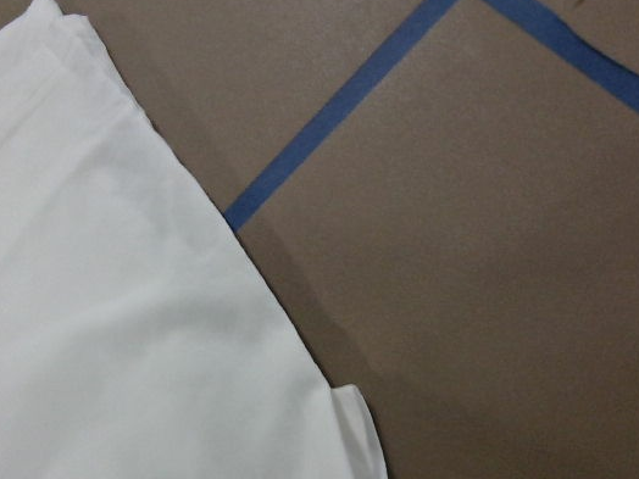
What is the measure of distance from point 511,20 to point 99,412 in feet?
0.68

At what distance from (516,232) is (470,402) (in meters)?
0.05

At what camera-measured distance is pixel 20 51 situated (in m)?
0.28

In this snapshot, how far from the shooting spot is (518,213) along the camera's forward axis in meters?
0.18

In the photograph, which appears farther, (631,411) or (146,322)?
(146,322)

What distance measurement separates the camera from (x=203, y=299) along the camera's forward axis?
209mm

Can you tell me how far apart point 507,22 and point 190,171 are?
0.13m

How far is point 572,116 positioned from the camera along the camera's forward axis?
17.8cm

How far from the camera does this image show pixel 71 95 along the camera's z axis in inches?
10.20

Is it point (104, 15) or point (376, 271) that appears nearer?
point (376, 271)

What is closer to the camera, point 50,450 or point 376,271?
point 376,271

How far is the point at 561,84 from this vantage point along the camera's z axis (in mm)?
181

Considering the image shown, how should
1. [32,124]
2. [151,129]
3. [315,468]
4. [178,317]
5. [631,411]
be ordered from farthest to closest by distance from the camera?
[32,124] > [151,129] > [178,317] > [315,468] > [631,411]

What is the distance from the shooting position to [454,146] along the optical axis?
19.0 centimetres

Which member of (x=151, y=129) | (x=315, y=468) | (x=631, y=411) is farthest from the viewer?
(x=151, y=129)

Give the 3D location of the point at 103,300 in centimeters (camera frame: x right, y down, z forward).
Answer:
(-8.8, 2.5, 22.7)

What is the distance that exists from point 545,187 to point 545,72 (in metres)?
0.04

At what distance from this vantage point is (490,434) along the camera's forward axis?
0.551 feet

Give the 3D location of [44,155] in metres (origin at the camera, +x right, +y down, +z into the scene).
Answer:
(-0.127, -0.039, 0.258)

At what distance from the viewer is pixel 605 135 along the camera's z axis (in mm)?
173

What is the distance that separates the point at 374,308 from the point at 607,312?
2.71 inches

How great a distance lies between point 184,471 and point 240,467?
2.3 centimetres

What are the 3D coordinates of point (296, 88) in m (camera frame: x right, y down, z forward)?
(-0.009, -0.058, 0.217)
